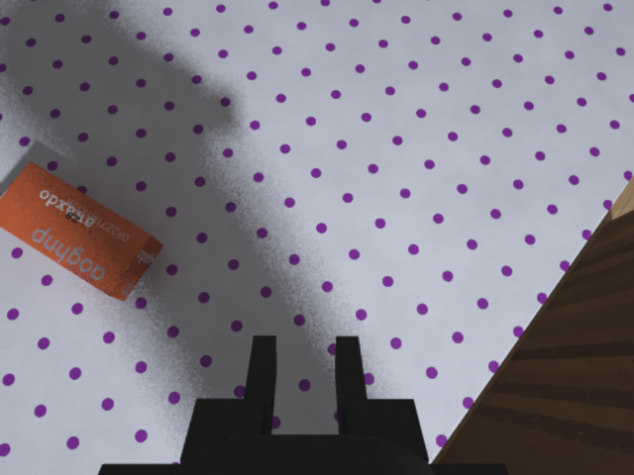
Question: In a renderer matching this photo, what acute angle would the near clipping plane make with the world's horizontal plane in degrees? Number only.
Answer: 15

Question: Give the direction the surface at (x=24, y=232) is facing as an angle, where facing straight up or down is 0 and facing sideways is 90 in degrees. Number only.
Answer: 0

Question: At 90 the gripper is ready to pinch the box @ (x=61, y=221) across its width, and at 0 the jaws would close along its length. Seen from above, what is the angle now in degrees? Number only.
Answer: 31

